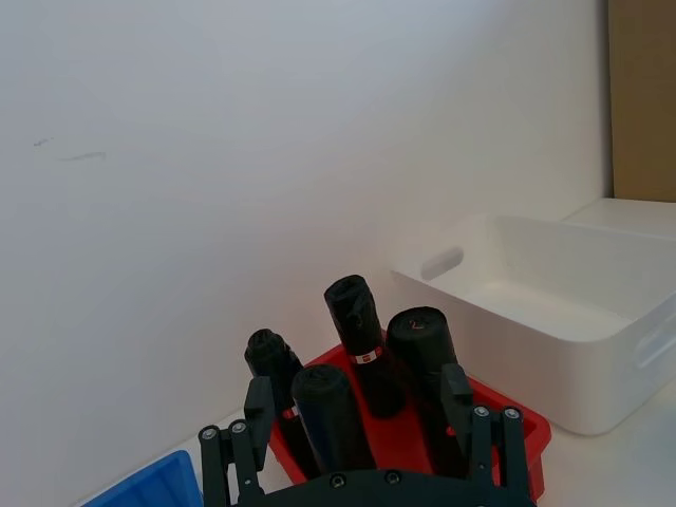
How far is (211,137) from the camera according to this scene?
47.2 centimetres

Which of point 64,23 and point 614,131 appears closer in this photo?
point 64,23

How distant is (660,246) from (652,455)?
199 millimetres

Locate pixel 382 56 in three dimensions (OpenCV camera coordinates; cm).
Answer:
(5.8, -25.7, 55.6)

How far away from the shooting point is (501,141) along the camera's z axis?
0.689 meters

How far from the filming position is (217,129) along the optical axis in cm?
47.3

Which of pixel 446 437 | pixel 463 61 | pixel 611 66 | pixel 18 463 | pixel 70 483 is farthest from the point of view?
pixel 611 66

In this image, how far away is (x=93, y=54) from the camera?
1.329 ft

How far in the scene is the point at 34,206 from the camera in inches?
15.85

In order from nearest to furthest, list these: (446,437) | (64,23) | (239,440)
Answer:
(239,440) < (446,437) < (64,23)

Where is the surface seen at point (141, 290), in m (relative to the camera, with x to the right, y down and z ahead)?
(-0.222, 0.048, 0.463)

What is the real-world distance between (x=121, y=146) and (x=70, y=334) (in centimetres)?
20.6

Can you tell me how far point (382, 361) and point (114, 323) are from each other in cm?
29.6

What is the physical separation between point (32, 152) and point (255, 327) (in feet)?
1.000

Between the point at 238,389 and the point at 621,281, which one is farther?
the point at 238,389

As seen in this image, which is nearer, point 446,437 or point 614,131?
point 446,437

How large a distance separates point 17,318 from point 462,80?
0.638 meters

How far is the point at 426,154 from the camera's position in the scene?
0.620 meters

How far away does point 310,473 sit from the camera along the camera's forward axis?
398 mm

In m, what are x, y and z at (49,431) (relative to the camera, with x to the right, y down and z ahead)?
(-0.312, 0.197, 0.443)

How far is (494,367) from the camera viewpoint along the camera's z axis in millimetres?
418

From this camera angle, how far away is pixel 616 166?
0.811m

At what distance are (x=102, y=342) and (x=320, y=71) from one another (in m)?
0.407
